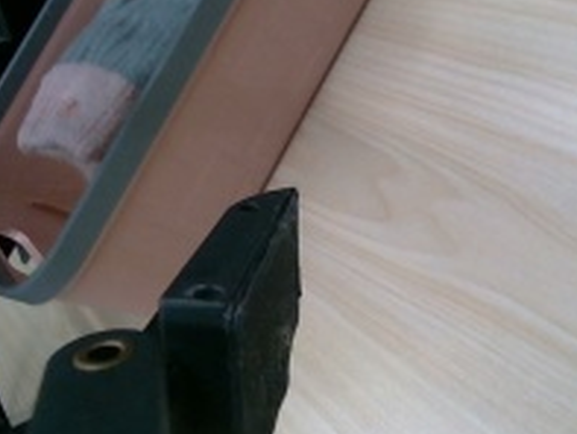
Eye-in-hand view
Operator: Taking depth into account, what's the distance between the point at (180, 297) and the point at (376, 115)? In meters, please. Use a full sentence.
Robot: As the crow flies, the point at (180, 297) to the point at (376, 115) is 0.258 meters.
Operator: Is the point at (51, 280) or the point at (180, 297) the nearer one? Use a full sentence.
Robot: The nearer to the camera, of the point at (51, 280) and the point at (180, 297), is the point at (180, 297).
Operator: Tell me whether the point at (540, 303) is closer to the camera than the point at (24, 368). Write 1 for yes and 0 for no.
Robot: 1
Operator: camera to the point at (74, 218) distance pls
In meters, please. Use a full sentence.
Robot: Seen from the camera, the point at (74, 218) lies at a depth of 0.295 meters.
Operator: Estimate how far from the lens the point at (376, 115) is. In meters, please. Use a full sentence.
Robot: The point at (376, 115) has a depth from the camera of 0.317 meters.
Operator: Along the viewing direction, how far away is the point at (297, 344)? In meters, please. Tell me briefly.
Robot: The depth of the point at (297, 344) is 0.300 meters.
Operator: Compute the norm of the vector from the point at (297, 344) to the point at (540, 303). In meters, please. Use a full sentence.
Robot: The vector from the point at (297, 344) to the point at (540, 303) has a length of 0.120 meters.
